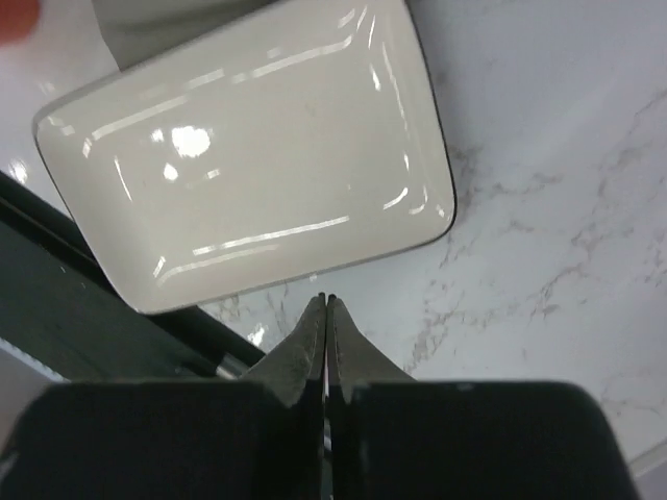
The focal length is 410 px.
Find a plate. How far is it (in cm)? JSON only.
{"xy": [272, 151], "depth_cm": 27.4}
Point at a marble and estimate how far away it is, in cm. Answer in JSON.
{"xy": [543, 285], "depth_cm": 28.0}
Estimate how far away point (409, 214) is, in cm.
27.5
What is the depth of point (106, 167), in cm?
29.6
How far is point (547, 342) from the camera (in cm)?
29.5
